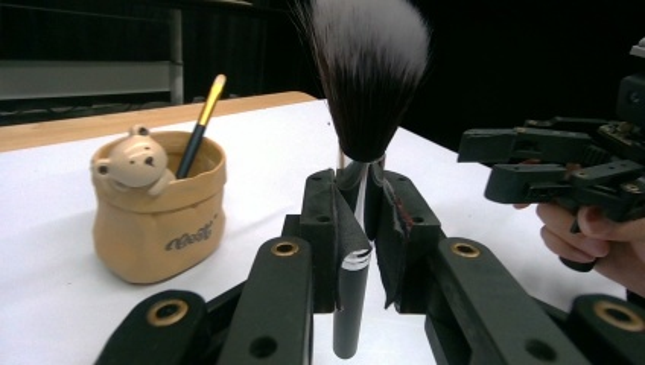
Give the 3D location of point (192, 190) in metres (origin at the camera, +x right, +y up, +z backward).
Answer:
(-0.079, -0.005, -0.200)

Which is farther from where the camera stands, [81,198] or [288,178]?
[288,178]

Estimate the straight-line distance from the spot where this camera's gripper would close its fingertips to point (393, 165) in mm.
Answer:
353

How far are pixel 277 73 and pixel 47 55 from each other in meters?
0.899

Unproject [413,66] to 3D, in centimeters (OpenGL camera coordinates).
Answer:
(2.1, 2.7, -7.5)

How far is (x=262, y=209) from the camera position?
31.2 centimetres

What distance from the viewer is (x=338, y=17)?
71 mm

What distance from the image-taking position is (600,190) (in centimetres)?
18.6

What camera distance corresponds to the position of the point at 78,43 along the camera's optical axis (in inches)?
52.78

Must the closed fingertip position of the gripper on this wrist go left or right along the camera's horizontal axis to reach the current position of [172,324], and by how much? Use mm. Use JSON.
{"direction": "left", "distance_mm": 34}

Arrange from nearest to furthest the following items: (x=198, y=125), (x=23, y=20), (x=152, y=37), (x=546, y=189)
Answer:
(x=546, y=189) → (x=198, y=125) → (x=23, y=20) → (x=152, y=37)

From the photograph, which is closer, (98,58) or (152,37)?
(98,58)

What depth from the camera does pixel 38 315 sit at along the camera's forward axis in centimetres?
18.6

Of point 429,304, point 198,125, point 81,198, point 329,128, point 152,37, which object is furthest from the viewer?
point 152,37

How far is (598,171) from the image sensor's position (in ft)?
0.634

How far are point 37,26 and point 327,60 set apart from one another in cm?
167.3

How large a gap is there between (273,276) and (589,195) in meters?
0.204

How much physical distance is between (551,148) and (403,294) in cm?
21.9

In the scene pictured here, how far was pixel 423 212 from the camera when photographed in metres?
0.080

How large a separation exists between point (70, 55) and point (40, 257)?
151.6 cm

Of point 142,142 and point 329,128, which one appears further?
point 329,128

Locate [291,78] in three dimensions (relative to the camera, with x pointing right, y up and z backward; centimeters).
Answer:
(-14.4, 47.3, -148.6)

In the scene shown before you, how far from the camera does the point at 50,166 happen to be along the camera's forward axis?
0.297 m

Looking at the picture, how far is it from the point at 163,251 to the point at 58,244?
89 millimetres

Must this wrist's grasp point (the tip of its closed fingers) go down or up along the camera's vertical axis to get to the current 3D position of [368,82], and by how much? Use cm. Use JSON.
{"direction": "up", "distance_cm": 3.0}

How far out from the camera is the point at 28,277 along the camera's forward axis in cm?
20.4

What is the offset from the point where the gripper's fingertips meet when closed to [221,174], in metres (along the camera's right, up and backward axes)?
(-0.077, 0.014, -0.106)
